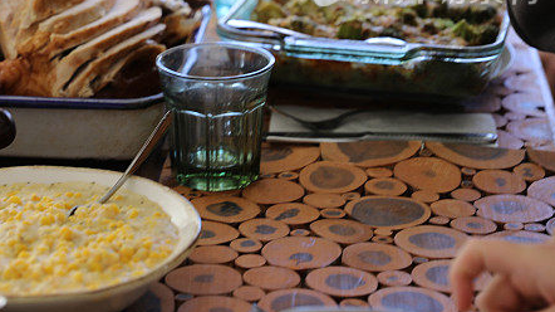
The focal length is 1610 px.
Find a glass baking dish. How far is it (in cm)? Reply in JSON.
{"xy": [363, 55], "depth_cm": 137.8}
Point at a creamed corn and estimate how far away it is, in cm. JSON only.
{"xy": [33, 240], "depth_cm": 111.8}
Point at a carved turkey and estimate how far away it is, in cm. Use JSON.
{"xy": [25, 23], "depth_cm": 133.1}
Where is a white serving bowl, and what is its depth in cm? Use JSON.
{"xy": [39, 302], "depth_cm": 103.7}
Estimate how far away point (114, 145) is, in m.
1.28
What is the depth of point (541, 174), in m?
1.27
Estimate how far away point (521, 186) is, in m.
1.25
